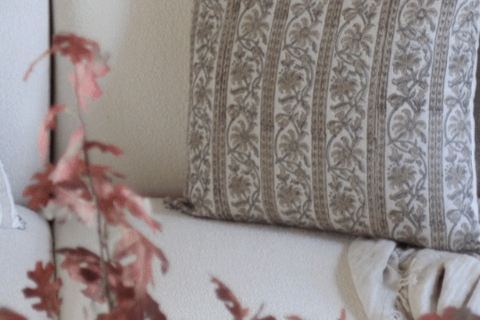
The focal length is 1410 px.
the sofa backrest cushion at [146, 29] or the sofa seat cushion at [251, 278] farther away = The sofa backrest cushion.
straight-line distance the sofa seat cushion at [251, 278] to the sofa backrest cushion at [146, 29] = 52cm.
